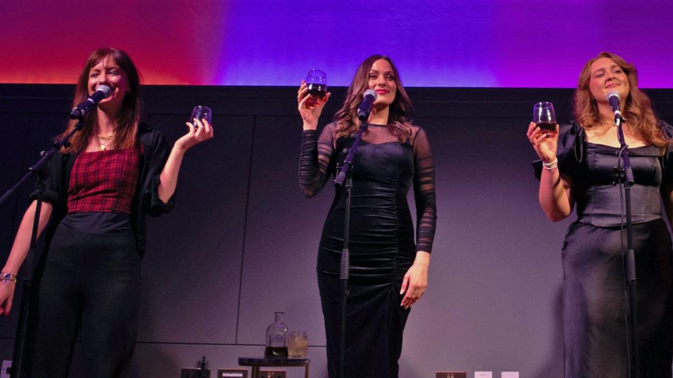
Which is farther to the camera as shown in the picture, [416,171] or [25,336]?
[416,171]

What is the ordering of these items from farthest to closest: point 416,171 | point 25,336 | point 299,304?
point 299,304 > point 416,171 > point 25,336

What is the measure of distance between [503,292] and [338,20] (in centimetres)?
211

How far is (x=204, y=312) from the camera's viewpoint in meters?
4.14

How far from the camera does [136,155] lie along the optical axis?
263cm

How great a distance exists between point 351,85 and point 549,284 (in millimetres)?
1945

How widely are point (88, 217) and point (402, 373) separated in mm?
2241

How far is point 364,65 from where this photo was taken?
9.67 ft

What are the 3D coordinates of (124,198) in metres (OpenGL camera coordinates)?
(-0.82, -0.04, -2.53)

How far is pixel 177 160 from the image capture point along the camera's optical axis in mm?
2621

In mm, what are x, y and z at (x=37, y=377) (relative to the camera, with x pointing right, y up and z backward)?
(-1031, -649, -2262)

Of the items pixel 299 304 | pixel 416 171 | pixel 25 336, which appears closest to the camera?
pixel 25 336

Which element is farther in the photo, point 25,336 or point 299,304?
point 299,304

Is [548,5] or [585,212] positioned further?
[548,5]

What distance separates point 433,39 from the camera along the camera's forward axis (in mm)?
4496

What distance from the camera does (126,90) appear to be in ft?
9.11

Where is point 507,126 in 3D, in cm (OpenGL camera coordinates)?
(112, 41, -428)

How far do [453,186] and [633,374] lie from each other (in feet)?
7.29

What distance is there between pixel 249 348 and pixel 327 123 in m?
1.55

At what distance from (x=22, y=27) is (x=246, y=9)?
1686 millimetres

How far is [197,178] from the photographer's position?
4.36m

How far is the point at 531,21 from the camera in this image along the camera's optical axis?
14.4 feet

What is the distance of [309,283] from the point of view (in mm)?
4145
